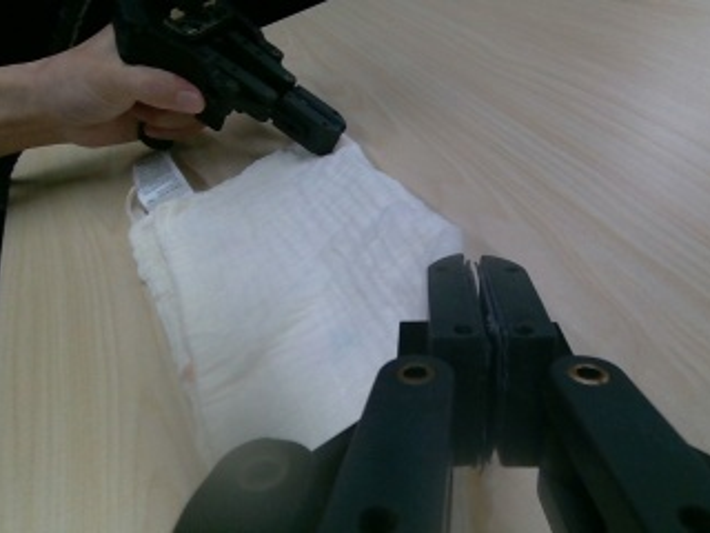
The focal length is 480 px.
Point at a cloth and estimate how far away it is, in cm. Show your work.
Location: (285, 258)
Opposite edges: (171, 344), (459, 240)
Span in pixels = sqrt((459 - 171)^2 + (344 - 240)^2) = 306 px
Physical span ≈ 14.7 cm
Distance = focal length * physical span / span in pixels = 480 * 14.7 / 306 = 23.1 cm
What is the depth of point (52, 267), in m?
0.290
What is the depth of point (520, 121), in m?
0.299
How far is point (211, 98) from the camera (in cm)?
28.3
